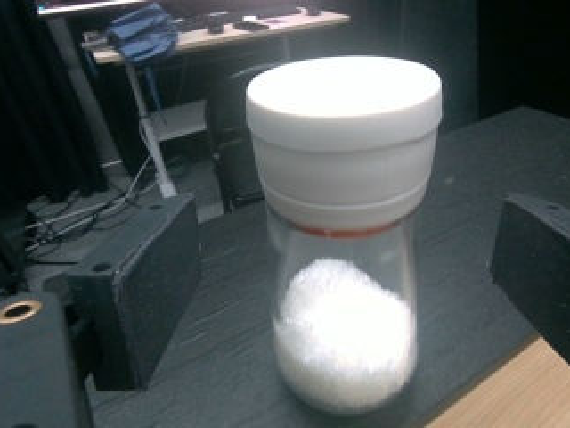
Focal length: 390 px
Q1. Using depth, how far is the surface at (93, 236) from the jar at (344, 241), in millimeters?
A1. 1927

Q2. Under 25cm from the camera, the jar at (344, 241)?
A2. Yes.

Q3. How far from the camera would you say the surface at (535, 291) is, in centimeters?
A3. 8.4

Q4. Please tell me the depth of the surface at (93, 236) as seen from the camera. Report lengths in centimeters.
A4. 182.1

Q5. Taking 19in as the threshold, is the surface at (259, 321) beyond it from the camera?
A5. No.

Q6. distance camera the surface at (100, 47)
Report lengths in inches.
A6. 54.6

